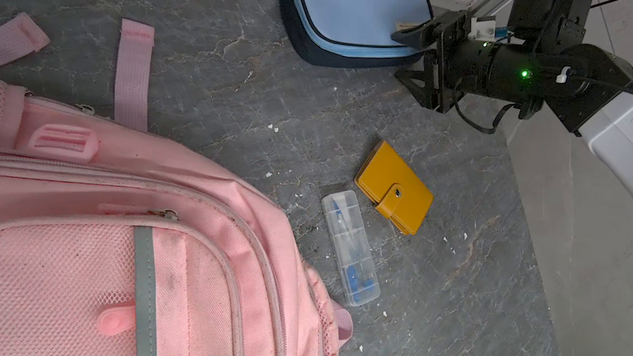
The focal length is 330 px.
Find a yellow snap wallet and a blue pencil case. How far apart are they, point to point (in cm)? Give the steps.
Yellow snap wallet: pixel (385, 179), depth ≈ 43.6 cm
Blue pencil case: pixel (343, 4), depth ≈ 41.5 cm
Gap across the image ≈ 21.0 cm
Depth gap = 43.6 - 41.5 = 2.1 cm
Total distance = √(gap across the image² + depth gap²) = √(21.0² + 2.1²) = 21.1 cm
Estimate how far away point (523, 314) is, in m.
0.573
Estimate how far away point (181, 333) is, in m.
0.218
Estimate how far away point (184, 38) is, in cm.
34.2
